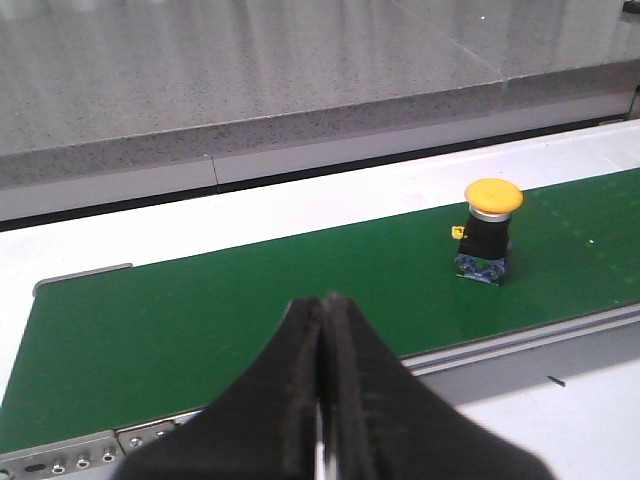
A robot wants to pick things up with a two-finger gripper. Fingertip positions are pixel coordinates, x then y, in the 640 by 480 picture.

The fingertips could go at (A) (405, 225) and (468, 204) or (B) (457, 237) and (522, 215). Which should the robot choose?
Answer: B

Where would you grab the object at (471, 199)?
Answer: [[445, 220], [532, 233]]

